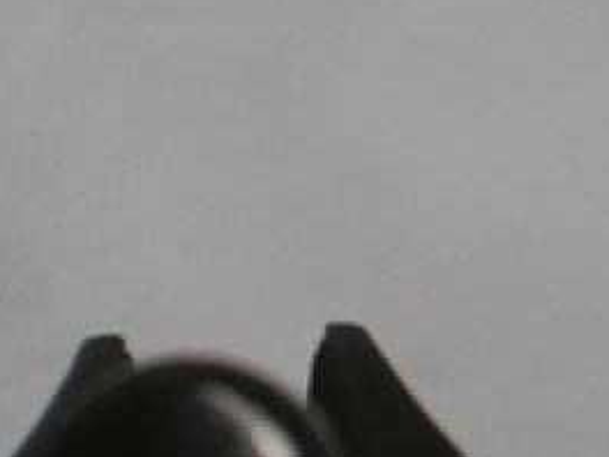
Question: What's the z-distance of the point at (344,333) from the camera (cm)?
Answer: About 11.1 cm.

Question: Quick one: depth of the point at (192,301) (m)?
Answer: About 0.275 m.

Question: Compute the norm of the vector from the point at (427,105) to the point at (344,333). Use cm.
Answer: About 17.9 cm.

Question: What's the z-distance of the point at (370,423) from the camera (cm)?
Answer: About 9.4 cm.

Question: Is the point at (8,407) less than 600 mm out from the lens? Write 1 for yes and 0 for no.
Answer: 1

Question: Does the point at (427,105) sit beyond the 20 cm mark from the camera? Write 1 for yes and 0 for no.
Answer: 1

